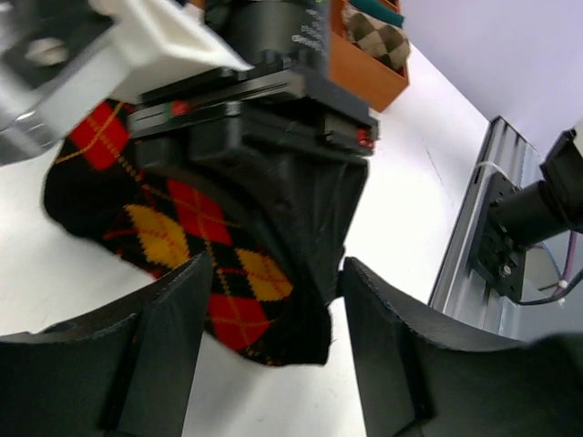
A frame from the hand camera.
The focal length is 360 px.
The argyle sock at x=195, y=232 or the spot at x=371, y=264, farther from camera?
The spot at x=371, y=264

